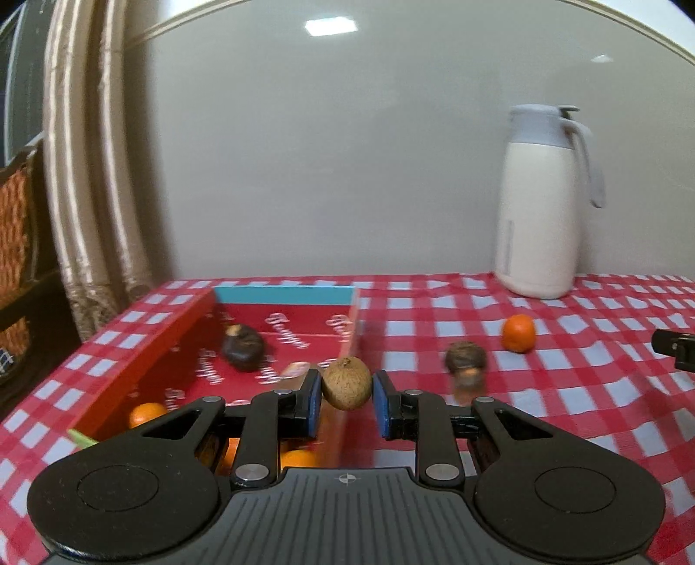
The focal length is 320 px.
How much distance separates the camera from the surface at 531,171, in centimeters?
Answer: 34.3
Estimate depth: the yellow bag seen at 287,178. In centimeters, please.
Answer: Not found
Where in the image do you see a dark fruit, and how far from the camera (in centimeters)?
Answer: 243,347, 29.5 centimetres
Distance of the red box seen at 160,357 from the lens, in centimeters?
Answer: 25.2
